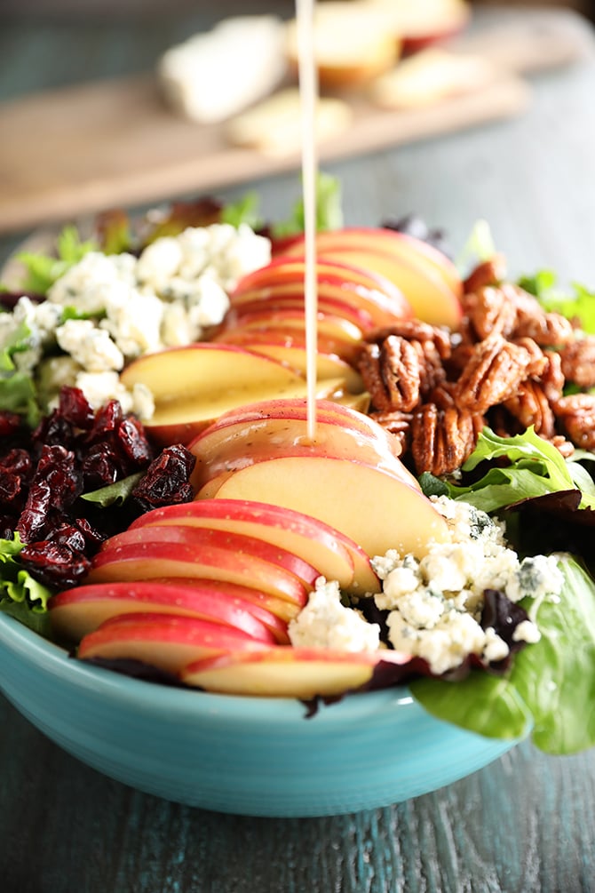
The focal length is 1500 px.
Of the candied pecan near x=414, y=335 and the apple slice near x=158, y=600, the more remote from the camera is the candied pecan.
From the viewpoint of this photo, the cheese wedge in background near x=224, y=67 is 82.8 cm away.
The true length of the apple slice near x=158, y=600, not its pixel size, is 6.2 cm.
